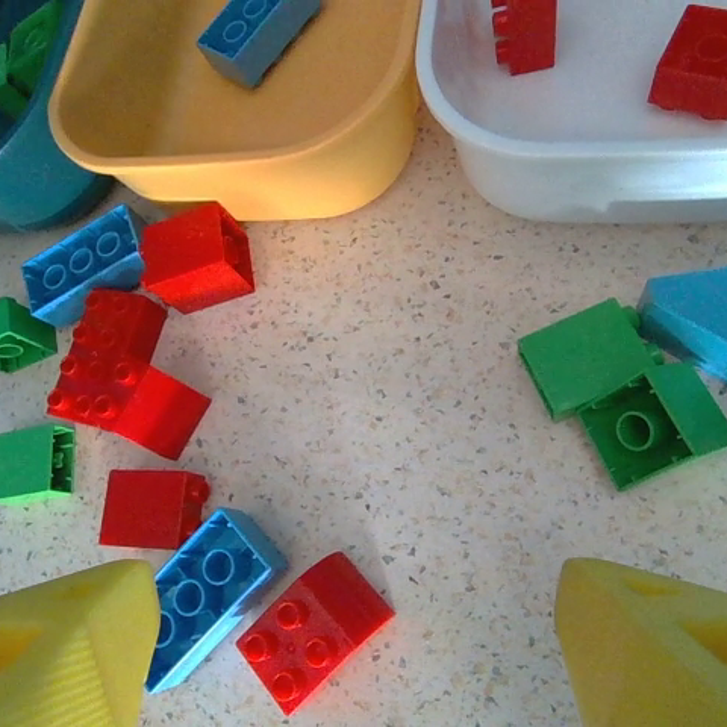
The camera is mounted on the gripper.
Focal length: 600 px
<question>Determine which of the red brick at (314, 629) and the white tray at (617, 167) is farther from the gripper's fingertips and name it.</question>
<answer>The white tray</answer>
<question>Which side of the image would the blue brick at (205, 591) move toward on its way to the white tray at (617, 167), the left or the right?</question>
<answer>Right</answer>
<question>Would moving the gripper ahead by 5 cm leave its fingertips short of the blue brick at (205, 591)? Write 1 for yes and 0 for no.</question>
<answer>1</answer>
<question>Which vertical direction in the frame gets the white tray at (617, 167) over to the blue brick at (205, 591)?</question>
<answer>Down</answer>
